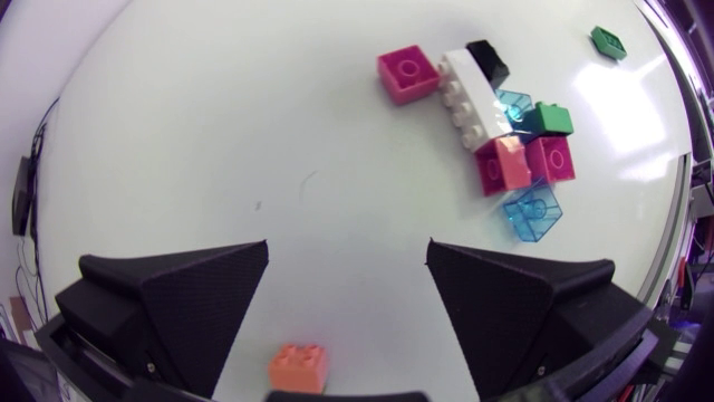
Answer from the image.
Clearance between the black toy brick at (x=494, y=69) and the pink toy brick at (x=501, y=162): 39 mm
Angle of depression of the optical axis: 84 degrees
